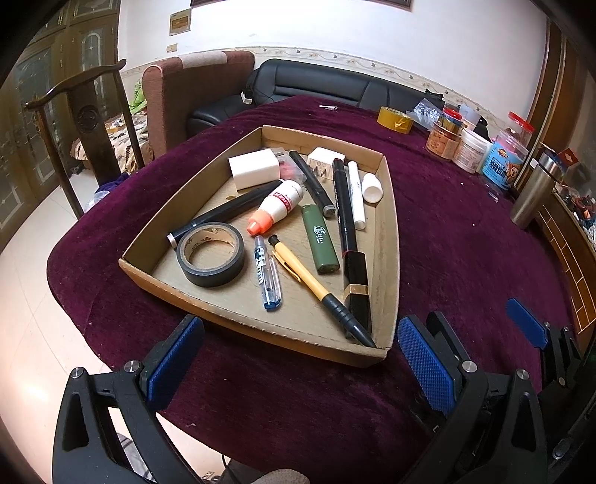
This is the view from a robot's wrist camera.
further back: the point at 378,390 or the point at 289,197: the point at 289,197
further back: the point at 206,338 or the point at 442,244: the point at 442,244
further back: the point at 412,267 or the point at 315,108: the point at 315,108
